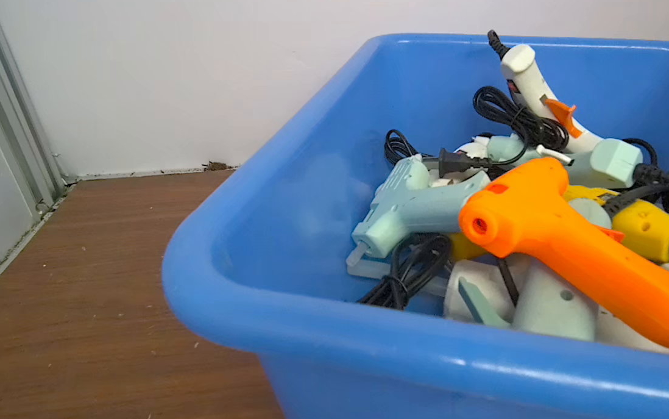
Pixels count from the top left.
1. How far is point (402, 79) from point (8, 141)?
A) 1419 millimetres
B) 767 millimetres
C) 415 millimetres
C) 415 millimetres
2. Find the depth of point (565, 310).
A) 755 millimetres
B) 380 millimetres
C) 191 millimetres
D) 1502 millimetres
C) 191 millimetres
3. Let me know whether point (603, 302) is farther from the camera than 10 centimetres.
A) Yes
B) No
A) Yes
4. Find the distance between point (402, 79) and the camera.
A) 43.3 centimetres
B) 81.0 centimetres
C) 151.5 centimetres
A) 43.3 centimetres
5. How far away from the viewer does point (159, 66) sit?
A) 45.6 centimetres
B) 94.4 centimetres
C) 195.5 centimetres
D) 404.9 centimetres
A) 45.6 centimetres
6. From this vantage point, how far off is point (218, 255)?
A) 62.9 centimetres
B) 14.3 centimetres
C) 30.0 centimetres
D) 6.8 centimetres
B) 14.3 centimetres
